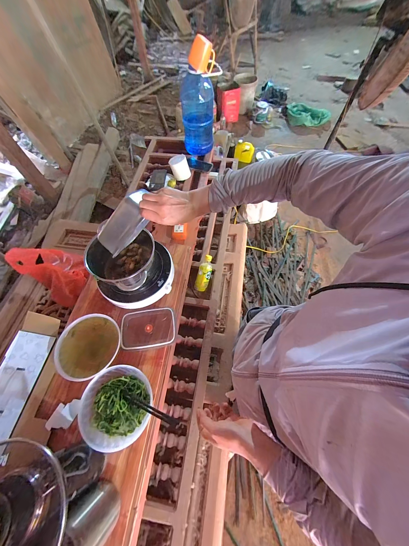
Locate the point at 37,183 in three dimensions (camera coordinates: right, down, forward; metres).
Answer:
(-1.368, -0.732, 1.654)

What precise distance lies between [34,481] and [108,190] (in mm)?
2146

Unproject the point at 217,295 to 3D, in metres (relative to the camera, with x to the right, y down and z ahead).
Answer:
(0.058, 0.097, 0.889)

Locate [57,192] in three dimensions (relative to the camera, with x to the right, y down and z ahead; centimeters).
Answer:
(-130.1, -71.7, 179.5)

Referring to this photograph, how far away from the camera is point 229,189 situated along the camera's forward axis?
39.2 cm

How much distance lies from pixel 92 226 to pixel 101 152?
4.359 ft

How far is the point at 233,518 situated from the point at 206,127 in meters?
1.929

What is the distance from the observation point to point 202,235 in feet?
3.575

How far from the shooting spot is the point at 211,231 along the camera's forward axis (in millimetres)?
1040

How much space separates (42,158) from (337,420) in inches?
116.28

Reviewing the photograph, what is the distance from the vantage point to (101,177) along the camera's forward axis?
2091mm

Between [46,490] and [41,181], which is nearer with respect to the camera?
[46,490]

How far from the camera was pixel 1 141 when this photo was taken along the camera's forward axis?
131.9cm

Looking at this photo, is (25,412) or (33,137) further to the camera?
(33,137)

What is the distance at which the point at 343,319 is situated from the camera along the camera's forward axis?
0.217m

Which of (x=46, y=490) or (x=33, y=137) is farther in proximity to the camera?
(x=33, y=137)

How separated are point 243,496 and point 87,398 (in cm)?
103.3

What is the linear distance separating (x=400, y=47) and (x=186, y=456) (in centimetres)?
214.7

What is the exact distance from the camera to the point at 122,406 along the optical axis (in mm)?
525

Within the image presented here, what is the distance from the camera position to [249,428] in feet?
1.202

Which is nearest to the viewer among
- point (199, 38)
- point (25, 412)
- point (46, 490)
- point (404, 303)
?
point (404, 303)

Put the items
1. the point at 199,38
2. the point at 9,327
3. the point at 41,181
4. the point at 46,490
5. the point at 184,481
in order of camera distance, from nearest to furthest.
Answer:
the point at 46,490
the point at 184,481
the point at 199,38
the point at 9,327
the point at 41,181

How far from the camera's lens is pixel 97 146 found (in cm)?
200.1
